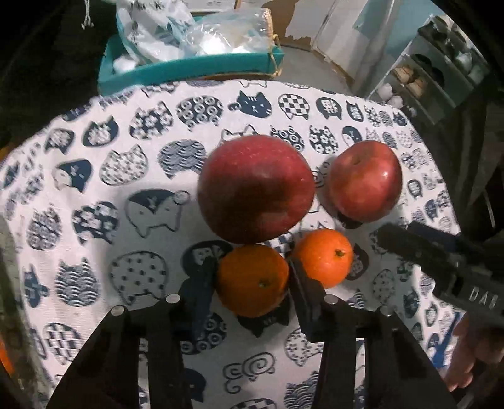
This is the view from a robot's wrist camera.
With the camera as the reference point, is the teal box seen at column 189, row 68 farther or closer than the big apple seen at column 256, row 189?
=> farther
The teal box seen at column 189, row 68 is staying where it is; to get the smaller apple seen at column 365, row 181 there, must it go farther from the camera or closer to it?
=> farther
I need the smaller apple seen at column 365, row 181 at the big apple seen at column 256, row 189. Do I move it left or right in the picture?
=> left
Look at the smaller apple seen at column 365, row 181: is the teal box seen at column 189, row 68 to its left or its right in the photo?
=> left
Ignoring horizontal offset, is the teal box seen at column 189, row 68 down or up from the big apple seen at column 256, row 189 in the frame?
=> up
